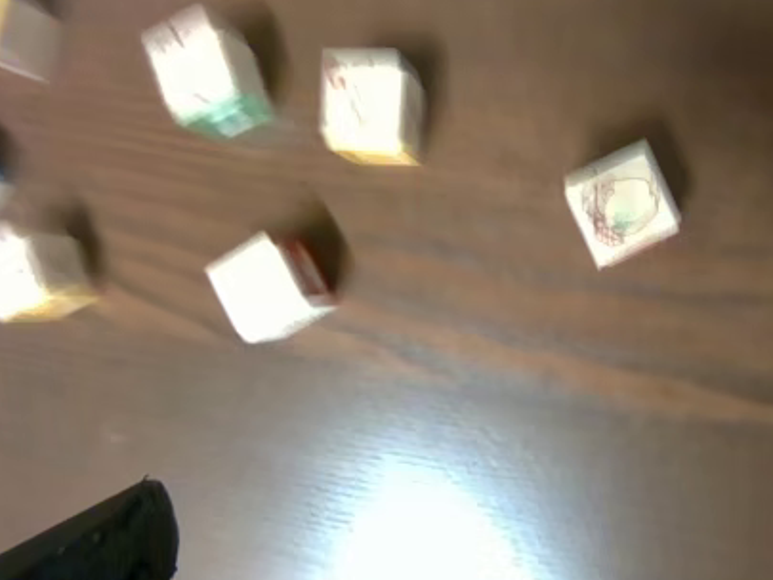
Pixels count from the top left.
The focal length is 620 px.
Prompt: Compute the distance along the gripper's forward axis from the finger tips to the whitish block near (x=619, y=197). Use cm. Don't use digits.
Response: Thirteen centimetres.

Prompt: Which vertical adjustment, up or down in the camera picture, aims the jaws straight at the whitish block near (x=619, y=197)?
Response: Up.

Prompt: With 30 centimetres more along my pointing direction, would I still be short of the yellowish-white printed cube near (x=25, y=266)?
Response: No.

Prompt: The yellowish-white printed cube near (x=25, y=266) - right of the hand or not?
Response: No.

